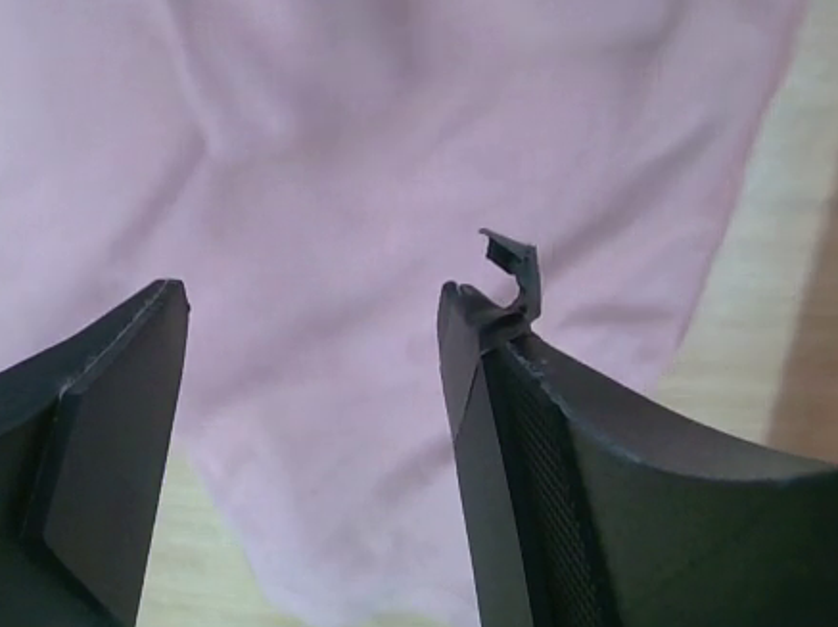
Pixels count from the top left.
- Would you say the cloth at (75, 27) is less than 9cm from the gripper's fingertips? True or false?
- False.
